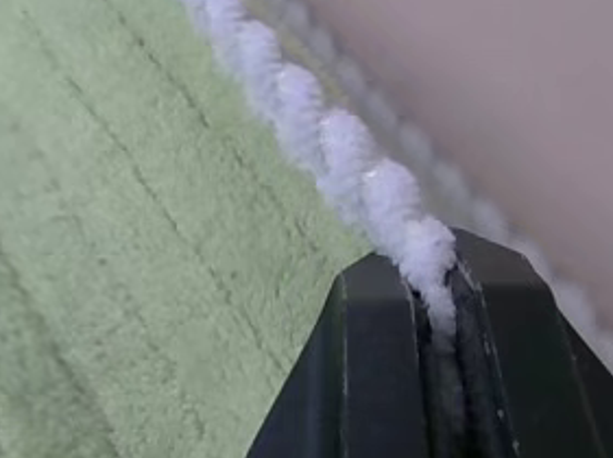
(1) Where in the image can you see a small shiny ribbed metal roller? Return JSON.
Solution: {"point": null}
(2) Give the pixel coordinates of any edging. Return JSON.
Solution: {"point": [289, 99]}
